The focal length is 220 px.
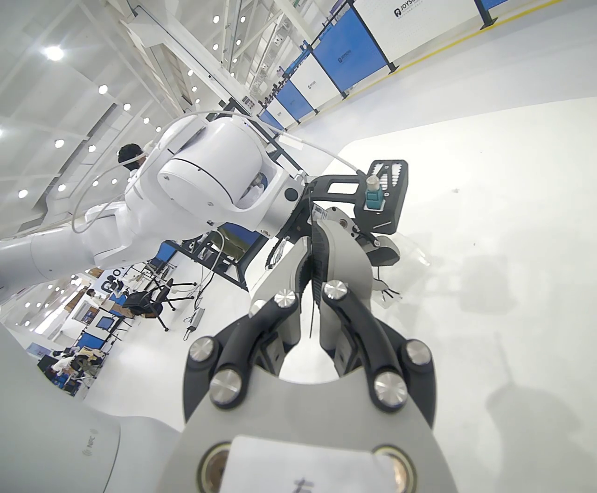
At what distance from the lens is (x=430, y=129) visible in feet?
1.61

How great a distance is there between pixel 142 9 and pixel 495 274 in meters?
5.61

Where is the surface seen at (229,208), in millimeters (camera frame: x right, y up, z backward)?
(-77, 27, -222)

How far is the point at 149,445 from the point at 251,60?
670.7 cm

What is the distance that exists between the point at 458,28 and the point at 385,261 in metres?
3.65

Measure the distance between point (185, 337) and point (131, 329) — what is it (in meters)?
2.86

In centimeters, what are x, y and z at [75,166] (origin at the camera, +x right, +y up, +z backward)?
(-526.2, 157.4, -458.4)

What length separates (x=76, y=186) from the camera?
4923mm

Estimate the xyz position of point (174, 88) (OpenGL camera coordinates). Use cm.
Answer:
(-332.9, 369.6, -530.1)

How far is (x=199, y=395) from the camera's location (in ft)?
0.19

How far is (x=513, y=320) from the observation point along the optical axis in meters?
0.20

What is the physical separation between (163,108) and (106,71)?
175.1 cm

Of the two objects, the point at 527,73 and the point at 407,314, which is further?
the point at 527,73

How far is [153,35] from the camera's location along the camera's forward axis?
134.39 inches

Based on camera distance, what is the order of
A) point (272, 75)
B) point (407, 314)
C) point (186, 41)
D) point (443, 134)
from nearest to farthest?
1. point (407, 314)
2. point (443, 134)
3. point (186, 41)
4. point (272, 75)

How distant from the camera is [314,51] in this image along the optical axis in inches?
153.50

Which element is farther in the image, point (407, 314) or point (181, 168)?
point (407, 314)

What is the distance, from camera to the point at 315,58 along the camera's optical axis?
4013mm

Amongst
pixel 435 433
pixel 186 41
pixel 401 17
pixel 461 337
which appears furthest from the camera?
pixel 186 41

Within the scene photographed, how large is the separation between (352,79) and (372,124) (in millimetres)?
1960

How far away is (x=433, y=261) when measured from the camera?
0.30 m

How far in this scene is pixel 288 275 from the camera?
0.322 ft
